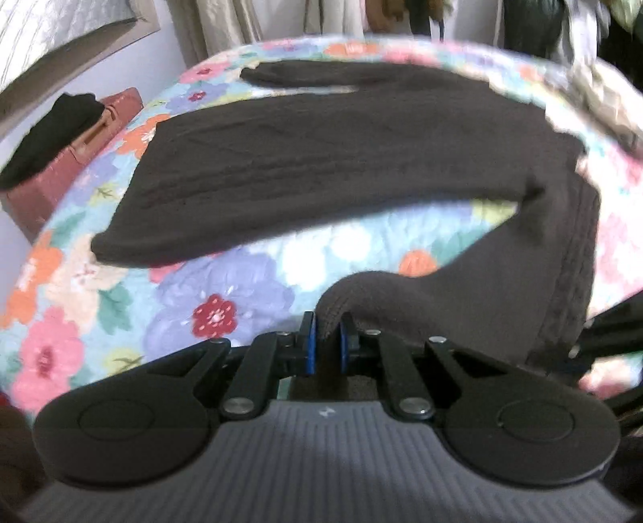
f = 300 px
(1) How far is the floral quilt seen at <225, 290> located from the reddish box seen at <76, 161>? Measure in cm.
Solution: As the crow flies, the floral quilt seen at <225, 290> to the reddish box seen at <76, 161> is 52.7 cm.
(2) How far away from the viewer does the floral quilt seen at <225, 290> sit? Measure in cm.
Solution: The range from the camera to the floral quilt seen at <225, 290> is 27.4 cm.
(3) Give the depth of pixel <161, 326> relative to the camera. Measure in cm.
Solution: The camera is separated from pixel <161, 326> by 25.4 cm.
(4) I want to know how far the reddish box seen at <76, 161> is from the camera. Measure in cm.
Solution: In camera coordinates, the reddish box seen at <76, 161> has a depth of 45.7 cm.
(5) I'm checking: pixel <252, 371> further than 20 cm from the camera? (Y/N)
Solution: N
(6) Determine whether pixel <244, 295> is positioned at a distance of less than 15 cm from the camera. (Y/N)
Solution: N
